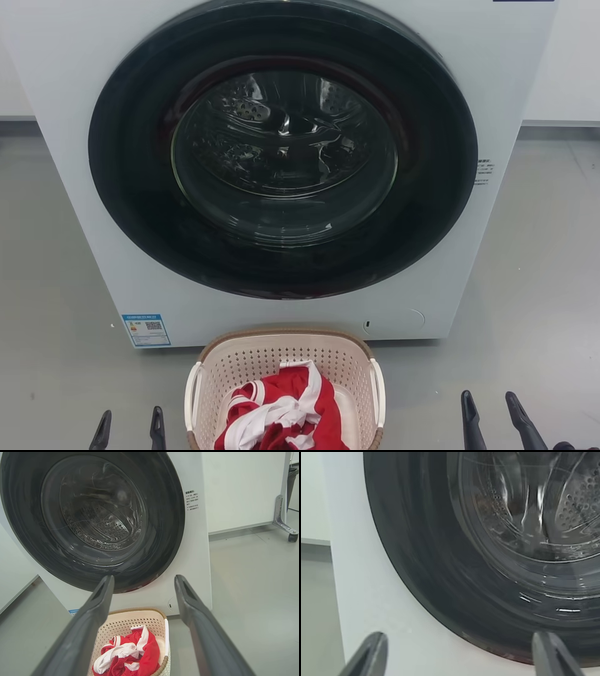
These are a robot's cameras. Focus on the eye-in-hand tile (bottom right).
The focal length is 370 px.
Depth reading at pixel [583, 480]? (in cm) No need to be exact.
=> 47
Depth reading at pixel [353, 547]? (in cm) No need to be exact.
=> 48
Depth reading at pixel [486, 604]? (in cm) No need to be exact.
=> 47
Depth reading at pixel [568, 483]? (in cm) No need to be exact.
=> 47
Depth reading at pixel [351, 562]? (in cm) No need to be exact.
=> 48
Depth reading at pixel [309, 565]? (in cm) No need to be exact.
=> 122
